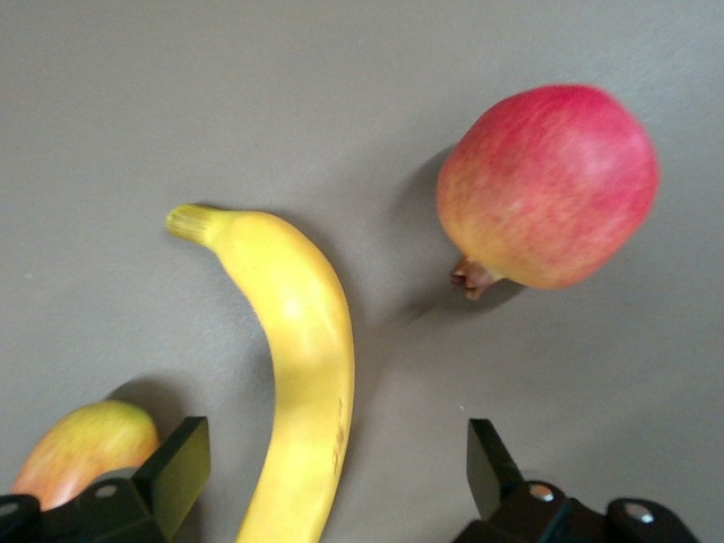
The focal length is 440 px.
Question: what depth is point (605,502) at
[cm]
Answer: roughly 22 cm

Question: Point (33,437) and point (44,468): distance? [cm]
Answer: roughly 6 cm

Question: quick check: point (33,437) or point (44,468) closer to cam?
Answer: point (44,468)

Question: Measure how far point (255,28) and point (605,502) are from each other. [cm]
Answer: roughly 29 cm

